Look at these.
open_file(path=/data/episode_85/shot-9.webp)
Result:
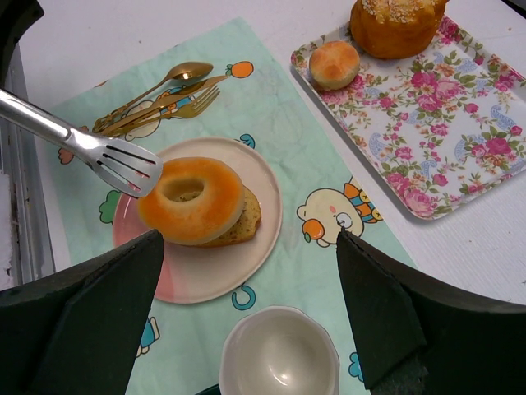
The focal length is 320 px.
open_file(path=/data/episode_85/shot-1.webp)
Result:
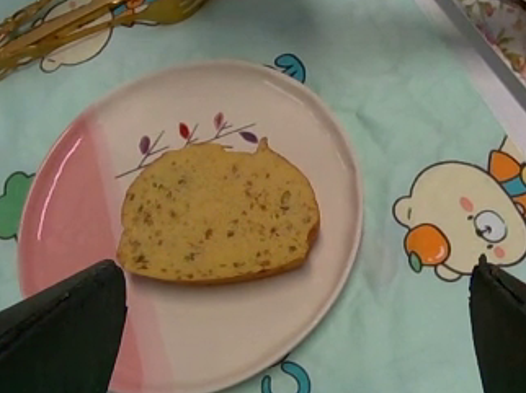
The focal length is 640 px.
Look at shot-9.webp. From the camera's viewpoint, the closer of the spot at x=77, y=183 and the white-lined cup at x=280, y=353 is the white-lined cup at x=280, y=353.
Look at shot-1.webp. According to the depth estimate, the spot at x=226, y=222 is 34.8 cm from the camera.
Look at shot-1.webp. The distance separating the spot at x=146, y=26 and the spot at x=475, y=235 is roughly 26.7 cm.
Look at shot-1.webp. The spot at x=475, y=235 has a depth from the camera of 33.8 cm.
